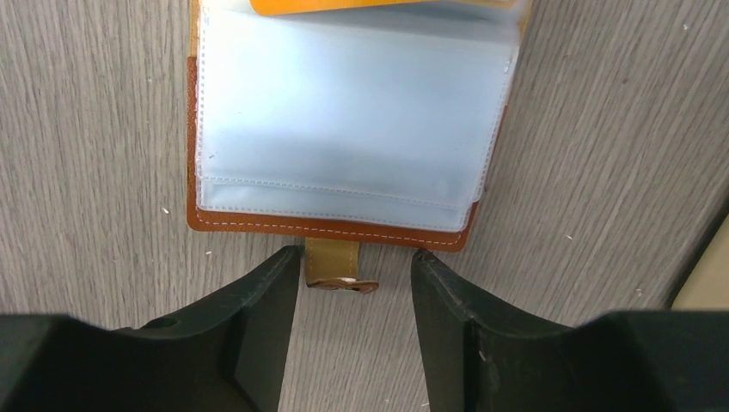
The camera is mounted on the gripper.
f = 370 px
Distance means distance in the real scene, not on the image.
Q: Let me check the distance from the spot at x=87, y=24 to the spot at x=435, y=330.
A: 14.2 cm
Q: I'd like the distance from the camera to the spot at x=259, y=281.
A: 10.4 cm
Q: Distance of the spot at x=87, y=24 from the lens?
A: 11.6 cm
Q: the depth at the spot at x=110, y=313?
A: 16.4 cm
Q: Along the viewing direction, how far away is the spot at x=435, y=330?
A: 10.1 cm
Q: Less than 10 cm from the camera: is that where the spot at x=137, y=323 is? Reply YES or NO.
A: NO
